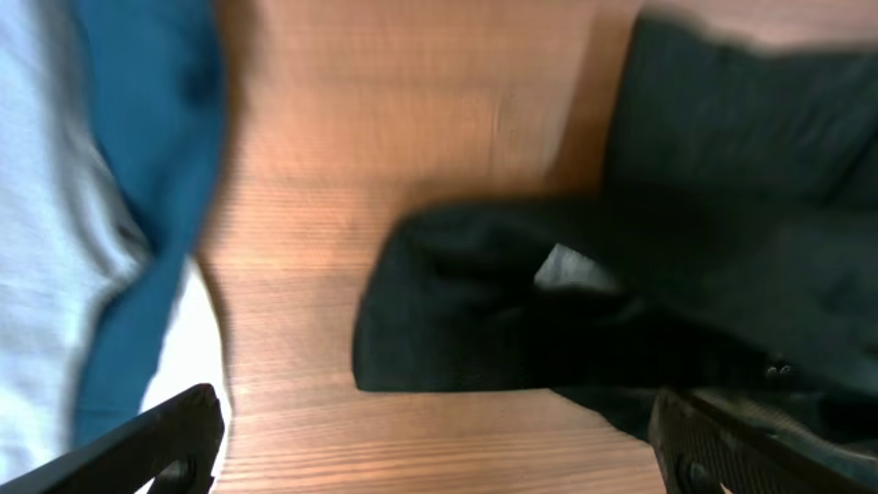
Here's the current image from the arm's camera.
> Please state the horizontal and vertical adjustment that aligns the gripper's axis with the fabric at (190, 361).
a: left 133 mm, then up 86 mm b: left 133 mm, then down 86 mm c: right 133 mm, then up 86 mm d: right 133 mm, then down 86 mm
b
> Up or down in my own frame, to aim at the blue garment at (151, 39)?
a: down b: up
b
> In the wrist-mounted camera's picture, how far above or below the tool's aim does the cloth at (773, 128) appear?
Up 17 mm
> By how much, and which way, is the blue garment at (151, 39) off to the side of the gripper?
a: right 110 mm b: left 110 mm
b
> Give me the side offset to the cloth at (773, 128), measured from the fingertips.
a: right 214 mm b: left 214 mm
a
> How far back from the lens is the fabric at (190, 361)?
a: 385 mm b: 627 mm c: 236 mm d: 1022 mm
c
